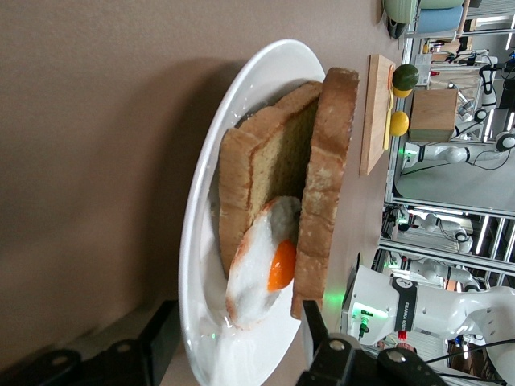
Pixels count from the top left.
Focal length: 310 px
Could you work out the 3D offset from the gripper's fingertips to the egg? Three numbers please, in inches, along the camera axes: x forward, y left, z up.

0.5, -0.4, 0.8

